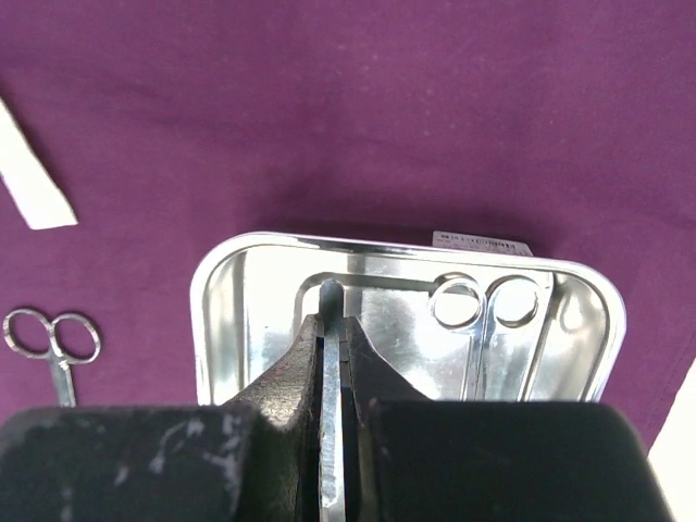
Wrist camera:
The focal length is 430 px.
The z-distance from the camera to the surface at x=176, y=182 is 184 mm.
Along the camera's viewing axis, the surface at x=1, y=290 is 208 mm out.
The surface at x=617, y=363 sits 209 mm from the camera.
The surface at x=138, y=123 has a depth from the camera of 175 mm.
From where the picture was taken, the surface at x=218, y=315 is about 174 mm away.
